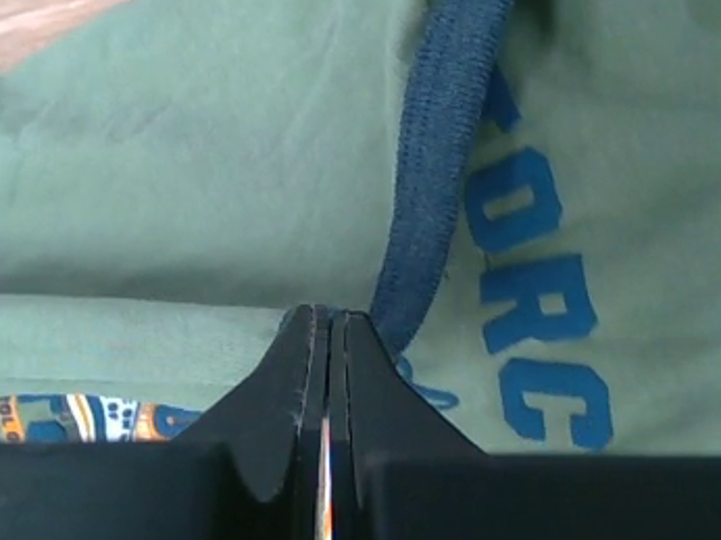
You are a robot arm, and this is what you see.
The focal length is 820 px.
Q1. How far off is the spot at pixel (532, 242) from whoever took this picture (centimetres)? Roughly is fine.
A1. Approximately 18 cm.

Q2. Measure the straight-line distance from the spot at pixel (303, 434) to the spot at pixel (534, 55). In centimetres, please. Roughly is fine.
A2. Approximately 12 cm.

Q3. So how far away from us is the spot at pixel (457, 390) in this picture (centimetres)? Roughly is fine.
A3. Approximately 20 cm.

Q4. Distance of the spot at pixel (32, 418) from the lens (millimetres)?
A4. Approximately 294 mm.

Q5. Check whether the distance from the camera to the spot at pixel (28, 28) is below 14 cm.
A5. No.

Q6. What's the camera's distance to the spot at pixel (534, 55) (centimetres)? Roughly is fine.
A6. Approximately 18 cm.

